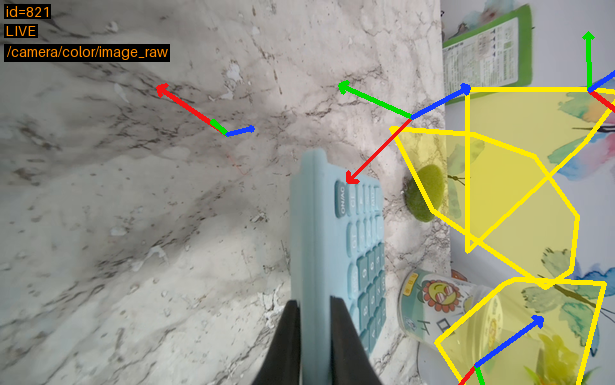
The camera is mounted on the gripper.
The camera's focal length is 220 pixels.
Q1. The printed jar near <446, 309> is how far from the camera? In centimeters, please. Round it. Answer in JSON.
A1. {"answer_cm": 24}

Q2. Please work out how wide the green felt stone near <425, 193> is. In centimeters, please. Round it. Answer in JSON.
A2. {"answer_cm": 5}

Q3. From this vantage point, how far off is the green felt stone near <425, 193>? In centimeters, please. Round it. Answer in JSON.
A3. {"answer_cm": 26}

